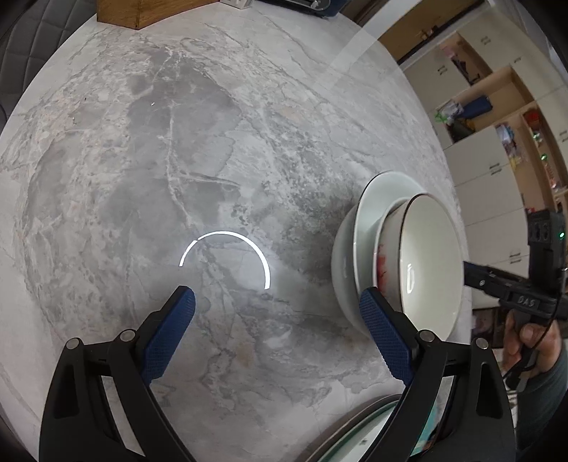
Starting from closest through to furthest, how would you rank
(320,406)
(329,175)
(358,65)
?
(320,406)
(329,175)
(358,65)

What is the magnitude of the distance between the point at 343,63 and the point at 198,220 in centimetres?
41.7

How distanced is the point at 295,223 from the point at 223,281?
0.268 feet

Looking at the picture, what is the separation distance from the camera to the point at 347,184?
9.53 inches

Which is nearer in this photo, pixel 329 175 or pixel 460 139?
pixel 329 175

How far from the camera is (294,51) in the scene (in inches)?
11.02

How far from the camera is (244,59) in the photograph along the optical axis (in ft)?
0.742

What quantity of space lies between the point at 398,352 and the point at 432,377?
2.3 centimetres

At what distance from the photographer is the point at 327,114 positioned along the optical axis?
10.25 inches

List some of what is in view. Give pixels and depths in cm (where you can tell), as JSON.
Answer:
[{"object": "table", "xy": [147, 149], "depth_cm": 15.4}, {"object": "wider white plate", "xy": [343, 264]}, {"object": "teal-patterned plate", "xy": [370, 440]}]

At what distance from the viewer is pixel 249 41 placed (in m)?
0.243

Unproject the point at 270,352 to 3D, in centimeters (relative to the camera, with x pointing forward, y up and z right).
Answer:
(16.1, -9.8, -1.1)

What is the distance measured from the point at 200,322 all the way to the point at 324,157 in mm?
204

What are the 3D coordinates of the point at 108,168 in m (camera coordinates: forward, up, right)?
(0.135, 0.050, -0.143)

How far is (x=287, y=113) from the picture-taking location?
0.752 feet

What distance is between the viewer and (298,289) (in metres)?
0.186

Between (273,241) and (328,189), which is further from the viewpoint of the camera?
(328,189)

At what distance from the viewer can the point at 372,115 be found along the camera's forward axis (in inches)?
12.47
